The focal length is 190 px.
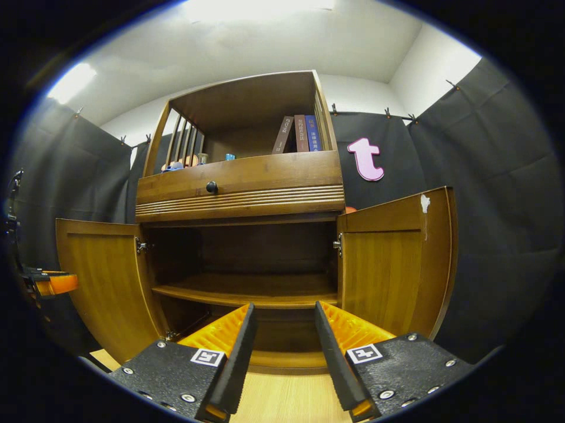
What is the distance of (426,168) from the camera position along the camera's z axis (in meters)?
0.921

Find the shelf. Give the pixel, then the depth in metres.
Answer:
[252,290], 0.536 metres

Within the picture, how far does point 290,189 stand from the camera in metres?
0.409

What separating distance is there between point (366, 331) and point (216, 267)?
822 mm

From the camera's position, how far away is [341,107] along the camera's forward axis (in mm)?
1179

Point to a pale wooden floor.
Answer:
[281,399]

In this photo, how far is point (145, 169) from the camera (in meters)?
0.486

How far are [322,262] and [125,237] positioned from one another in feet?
2.431

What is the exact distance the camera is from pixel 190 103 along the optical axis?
650 mm

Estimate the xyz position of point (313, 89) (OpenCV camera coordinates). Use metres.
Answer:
(0.129, -0.584, 0.633)

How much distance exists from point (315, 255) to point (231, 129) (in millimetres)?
851

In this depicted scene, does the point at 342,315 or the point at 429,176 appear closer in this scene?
the point at 342,315

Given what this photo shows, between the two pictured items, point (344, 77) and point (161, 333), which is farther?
point (344, 77)

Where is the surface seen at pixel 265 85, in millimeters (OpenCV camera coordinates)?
(-68, -588, 611)

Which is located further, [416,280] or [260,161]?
[260,161]

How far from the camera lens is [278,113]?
811 mm

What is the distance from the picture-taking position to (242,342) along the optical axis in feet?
0.281

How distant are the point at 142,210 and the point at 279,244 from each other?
55.3cm

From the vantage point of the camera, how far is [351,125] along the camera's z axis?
1083mm
